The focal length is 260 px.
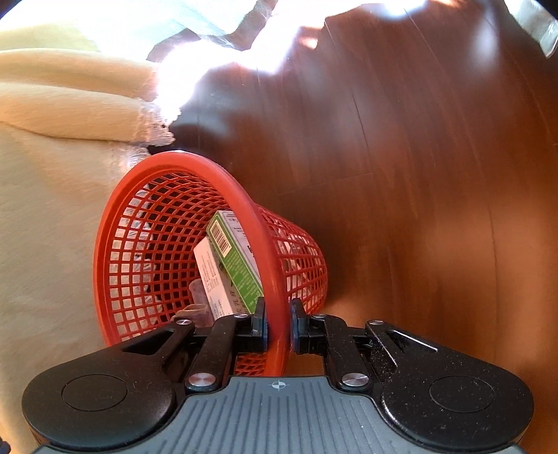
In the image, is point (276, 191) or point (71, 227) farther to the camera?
point (276, 191)

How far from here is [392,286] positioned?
1.027 ft

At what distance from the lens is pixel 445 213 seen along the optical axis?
0.28 meters

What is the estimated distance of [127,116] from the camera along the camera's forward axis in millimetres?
245

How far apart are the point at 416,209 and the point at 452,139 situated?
0.11m

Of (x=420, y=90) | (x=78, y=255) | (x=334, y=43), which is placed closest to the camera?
(x=78, y=255)

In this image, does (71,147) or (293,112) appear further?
(293,112)

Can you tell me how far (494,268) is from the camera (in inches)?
9.80

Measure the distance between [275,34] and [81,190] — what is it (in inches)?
16.07

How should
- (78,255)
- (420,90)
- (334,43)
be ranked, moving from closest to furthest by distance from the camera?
(78,255) < (420,90) < (334,43)

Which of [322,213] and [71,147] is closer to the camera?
[71,147]

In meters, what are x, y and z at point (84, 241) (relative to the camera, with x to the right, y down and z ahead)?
(-0.212, 0.000, 0.235)

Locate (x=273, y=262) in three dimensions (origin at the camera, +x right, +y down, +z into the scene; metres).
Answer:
(-0.001, 0.009, 0.111)

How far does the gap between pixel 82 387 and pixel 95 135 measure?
298mm

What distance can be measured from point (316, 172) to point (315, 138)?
51mm

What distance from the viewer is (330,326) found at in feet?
0.30

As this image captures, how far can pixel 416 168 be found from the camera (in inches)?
11.56

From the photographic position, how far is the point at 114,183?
26.2cm

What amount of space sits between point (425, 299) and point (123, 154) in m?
0.42

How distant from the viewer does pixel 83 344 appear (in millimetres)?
219

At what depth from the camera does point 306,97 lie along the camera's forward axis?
355mm

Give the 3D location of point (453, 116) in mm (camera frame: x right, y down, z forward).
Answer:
(237, -167, 263)

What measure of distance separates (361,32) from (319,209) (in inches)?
12.01
